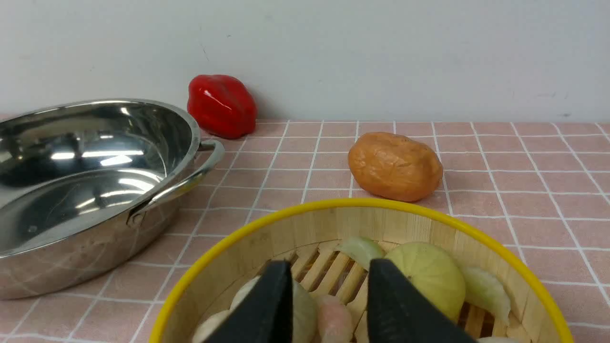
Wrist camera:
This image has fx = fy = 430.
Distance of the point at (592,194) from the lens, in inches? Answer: 14.5 in
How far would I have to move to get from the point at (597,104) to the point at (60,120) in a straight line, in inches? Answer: 22.0 in
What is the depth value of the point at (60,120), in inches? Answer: 16.9 in
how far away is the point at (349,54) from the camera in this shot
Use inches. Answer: 19.1 in
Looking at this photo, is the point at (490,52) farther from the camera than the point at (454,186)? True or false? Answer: true
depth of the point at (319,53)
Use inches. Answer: 19.4 in
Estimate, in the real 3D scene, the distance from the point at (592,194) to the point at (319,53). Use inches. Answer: 11.9 in
